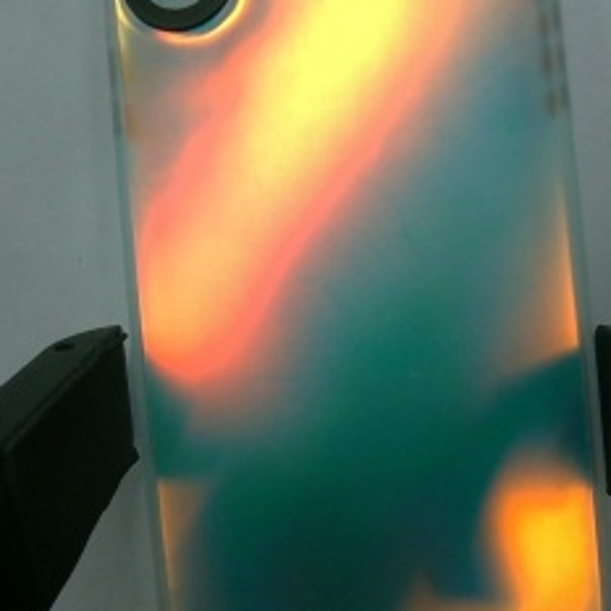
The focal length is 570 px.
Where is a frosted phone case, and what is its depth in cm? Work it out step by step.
Pixel: (350, 218)
Edge pixels: (135, 326), (575, 300)
Span in the image = √((575 - 135)² + (326 - 300)²) = 441 px
Actual span ≈ 6.6 cm
Depth = focal length × actual span / span in the image = 570 × 6.6 / 441 = 8.5 cm
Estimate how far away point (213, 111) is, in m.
0.086
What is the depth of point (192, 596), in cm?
8.4
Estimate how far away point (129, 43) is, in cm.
9.6
